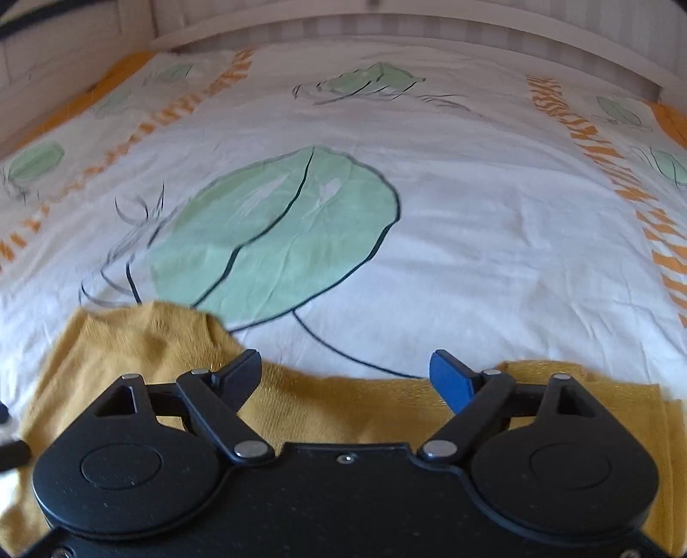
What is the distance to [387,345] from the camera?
0.173 m

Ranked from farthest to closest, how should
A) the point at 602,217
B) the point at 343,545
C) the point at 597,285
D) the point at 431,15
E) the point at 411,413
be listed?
the point at 431,15
the point at 602,217
the point at 597,285
the point at 411,413
the point at 343,545

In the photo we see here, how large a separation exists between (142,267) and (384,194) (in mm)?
226

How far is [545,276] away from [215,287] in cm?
23.6

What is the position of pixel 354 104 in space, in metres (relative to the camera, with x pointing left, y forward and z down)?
(-0.012, 0.473, -0.292)

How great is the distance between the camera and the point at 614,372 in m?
0.139

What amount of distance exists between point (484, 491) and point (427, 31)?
99.8 cm

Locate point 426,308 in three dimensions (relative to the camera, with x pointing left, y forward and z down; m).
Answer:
(-0.047, 0.187, 0.016)

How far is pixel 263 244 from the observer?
24.6 centimetres

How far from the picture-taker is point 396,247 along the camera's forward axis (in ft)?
0.746

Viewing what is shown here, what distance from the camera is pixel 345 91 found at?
1.765 ft

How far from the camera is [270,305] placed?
202mm

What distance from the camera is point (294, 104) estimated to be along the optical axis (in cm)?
50.7

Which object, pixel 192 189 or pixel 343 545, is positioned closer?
pixel 343 545

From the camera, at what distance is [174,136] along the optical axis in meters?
0.459

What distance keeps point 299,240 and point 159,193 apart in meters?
0.225

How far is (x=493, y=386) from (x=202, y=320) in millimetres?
177

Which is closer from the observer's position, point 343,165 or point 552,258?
point 552,258

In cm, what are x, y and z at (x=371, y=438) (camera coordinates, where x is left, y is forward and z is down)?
(-1.0, 12.6, 6.8)

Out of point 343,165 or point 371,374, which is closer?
point 371,374

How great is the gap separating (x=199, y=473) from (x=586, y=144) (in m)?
0.580

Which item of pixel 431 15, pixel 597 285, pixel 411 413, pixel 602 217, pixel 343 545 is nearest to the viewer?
pixel 343 545

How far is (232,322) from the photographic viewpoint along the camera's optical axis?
197 millimetres
